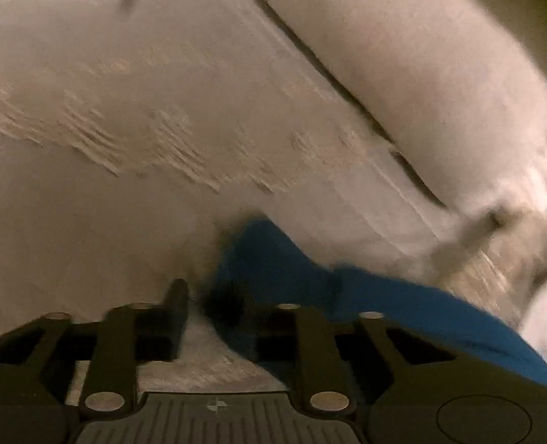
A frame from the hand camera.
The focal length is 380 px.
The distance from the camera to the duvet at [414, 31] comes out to 23.4 cm.
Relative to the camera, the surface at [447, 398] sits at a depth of 6.1 cm.
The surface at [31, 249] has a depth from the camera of 16.4 cm.
